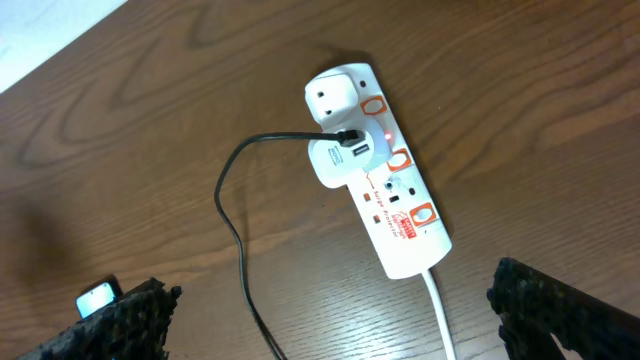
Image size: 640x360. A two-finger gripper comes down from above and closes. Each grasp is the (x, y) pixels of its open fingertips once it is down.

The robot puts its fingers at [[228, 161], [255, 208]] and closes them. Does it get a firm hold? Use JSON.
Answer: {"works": false, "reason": "slips"}

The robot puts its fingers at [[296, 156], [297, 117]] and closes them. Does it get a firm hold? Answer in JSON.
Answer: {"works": true}

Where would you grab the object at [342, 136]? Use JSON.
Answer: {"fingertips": [[258, 129], [268, 155]]}

